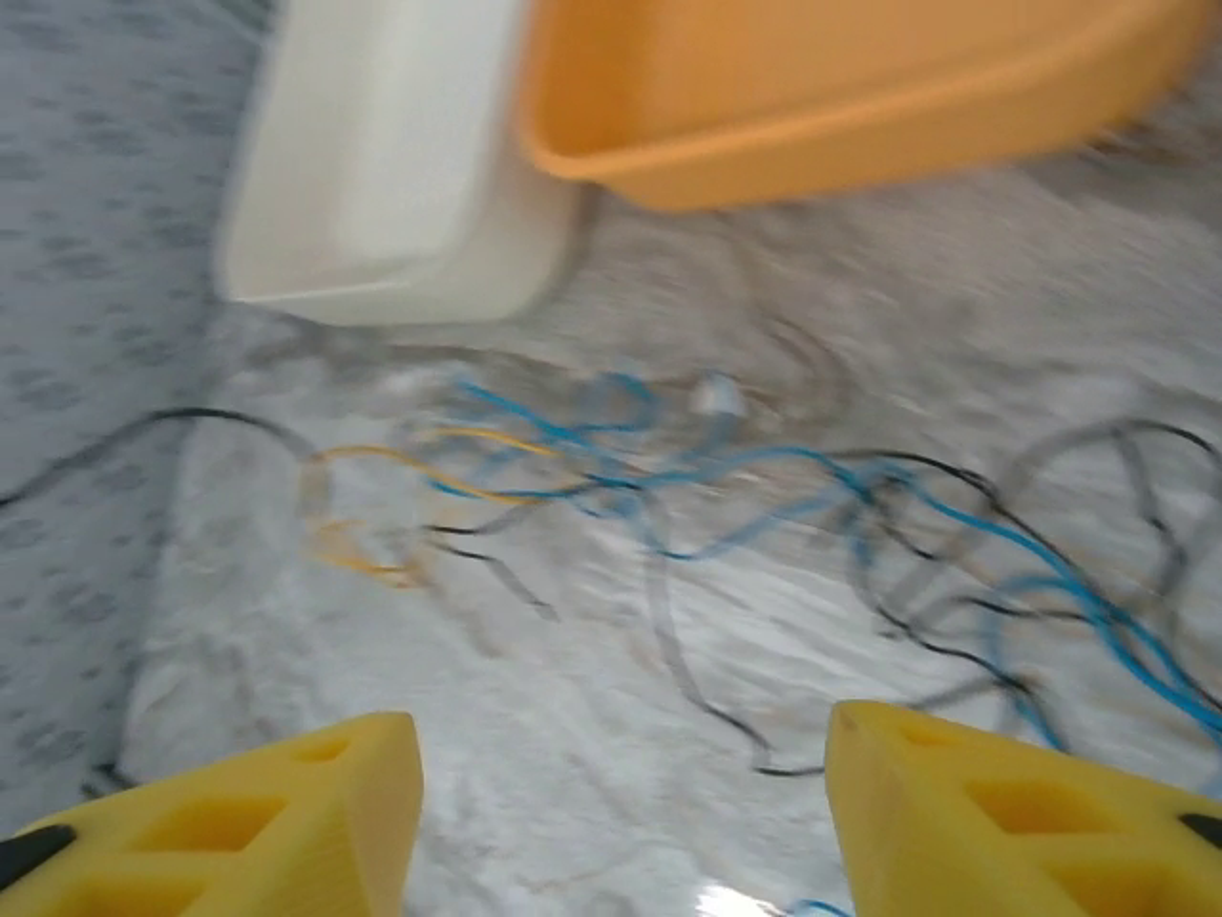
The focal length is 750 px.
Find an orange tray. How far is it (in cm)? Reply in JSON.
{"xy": [680, 104], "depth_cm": 34.9}
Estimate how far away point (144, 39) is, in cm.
66.7
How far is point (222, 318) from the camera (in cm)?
64.5
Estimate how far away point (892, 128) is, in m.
0.222
